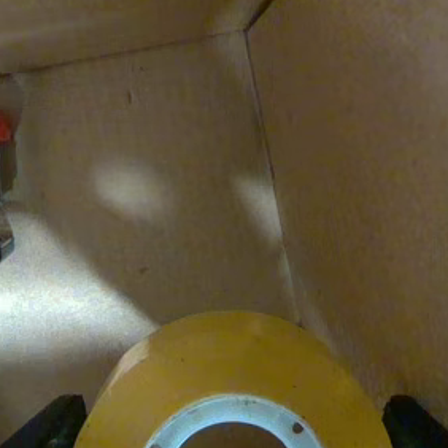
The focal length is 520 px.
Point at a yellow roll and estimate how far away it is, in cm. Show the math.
Position in the image: (231, 367)
Edges: (86, 420), (380, 420)
Size in pixels = 380 - 86 = 294 px
True size ~ 4.5 cm
Distance = focal length * true size / size in pixels = 520 * 4.5 / 294 = 8.0 cm
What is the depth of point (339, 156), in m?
0.100
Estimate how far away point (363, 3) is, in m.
0.077
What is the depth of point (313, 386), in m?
0.080
